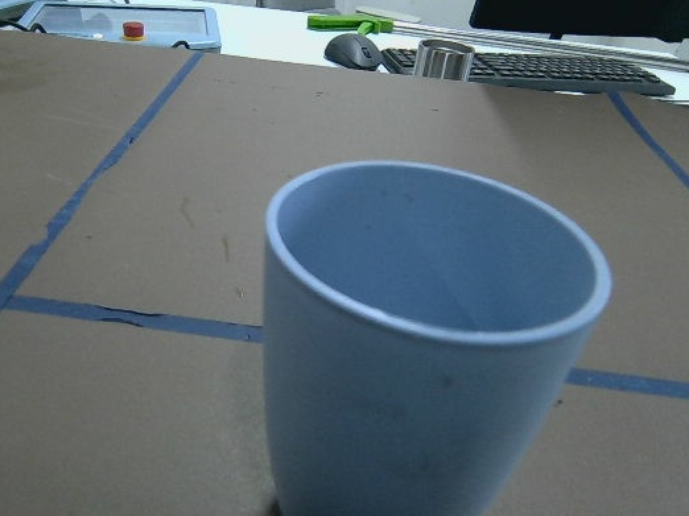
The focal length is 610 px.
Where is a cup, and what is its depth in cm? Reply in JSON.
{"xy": [436, 298], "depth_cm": 18.7}
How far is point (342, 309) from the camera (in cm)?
12.3
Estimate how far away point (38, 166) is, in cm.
38.0
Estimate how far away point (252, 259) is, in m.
0.315
